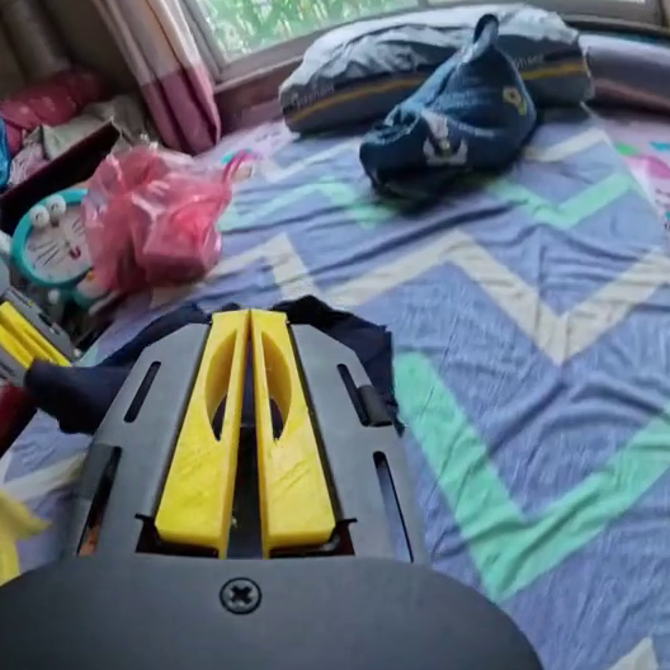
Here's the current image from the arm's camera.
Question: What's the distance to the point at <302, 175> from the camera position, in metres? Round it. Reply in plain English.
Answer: Measured from the camera, the point at <302, 175> is 0.94 metres away.

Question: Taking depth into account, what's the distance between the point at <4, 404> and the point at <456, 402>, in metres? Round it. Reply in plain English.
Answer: The estimated distance from the point at <456, 402> to the point at <4, 404> is 0.85 metres.

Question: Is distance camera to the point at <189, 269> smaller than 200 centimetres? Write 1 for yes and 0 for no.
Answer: 1

